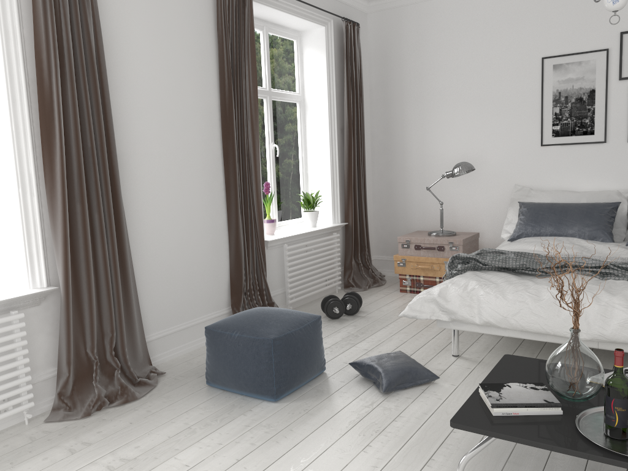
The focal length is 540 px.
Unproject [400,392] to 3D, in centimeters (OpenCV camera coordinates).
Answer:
(48, 88, 303)

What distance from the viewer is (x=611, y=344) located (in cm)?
296

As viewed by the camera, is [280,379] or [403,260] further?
[403,260]

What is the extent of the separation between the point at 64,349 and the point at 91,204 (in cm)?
81

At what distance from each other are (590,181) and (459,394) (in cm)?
295

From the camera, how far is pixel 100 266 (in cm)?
309

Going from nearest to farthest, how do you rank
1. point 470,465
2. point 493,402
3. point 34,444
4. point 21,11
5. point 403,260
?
point 493,402
point 470,465
point 34,444
point 21,11
point 403,260

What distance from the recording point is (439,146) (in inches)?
224

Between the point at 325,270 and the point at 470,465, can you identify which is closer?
the point at 470,465

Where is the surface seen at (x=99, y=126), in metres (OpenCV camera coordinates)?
(-1.20, -0.61, 3.04)

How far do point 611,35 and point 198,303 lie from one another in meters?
4.15

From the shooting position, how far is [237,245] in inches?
164

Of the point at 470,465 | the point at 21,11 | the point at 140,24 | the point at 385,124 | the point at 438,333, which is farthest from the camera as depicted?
the point at 385,124

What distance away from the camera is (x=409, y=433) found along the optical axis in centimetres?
257

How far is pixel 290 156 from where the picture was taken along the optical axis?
5437 millimetres

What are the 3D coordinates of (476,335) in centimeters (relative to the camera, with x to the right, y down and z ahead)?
(119, 73, 396)

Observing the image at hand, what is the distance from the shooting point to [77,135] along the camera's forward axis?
2.93 m

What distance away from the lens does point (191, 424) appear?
2753 millimetres

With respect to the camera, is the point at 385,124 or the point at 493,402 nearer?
the point at 493,402

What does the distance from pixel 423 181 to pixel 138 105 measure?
3.30 m

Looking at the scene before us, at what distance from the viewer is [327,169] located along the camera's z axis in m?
5.49

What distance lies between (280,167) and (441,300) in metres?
2.47

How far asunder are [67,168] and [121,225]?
44cm
